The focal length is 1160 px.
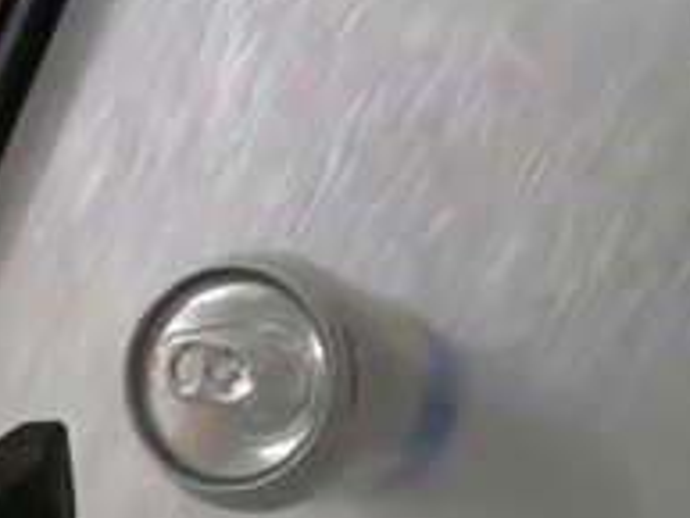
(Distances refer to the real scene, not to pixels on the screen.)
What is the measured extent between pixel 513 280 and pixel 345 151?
0.246ft

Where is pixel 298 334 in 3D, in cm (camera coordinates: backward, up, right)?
(-27.3, -1.8, -1.1)

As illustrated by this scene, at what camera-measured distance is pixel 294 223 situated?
1.334 feet

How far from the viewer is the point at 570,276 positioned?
0.375m

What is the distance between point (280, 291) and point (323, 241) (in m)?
0.127

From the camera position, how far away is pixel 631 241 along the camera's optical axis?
1.216 ft

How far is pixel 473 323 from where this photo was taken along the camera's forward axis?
38.2 cm

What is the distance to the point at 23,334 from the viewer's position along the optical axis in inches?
17.04

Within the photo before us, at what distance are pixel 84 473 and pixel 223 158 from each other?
124 millimetres

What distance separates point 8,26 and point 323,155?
0.135 m

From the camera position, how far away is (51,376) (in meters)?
0.427

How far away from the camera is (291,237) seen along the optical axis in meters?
0.406

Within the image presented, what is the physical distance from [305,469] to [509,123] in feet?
0.541

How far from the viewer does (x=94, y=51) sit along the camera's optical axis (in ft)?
1.450

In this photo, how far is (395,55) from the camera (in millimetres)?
405

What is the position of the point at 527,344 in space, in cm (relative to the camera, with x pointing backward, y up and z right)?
(-37.6, -2.8, 5.9)

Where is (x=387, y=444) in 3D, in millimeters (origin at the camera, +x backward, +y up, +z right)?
(-303, -49, 11)
